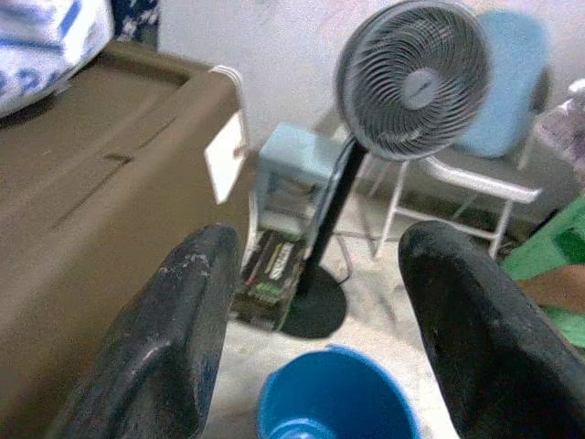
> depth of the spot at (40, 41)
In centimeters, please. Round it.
22 cm.
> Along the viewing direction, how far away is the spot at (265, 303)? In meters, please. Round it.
0.91 m.
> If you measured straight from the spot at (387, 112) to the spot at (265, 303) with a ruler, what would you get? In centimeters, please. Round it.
53 cm.
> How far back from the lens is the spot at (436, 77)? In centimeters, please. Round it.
62 cm.
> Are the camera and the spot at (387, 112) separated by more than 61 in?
No.
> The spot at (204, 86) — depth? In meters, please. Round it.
0.32 m.
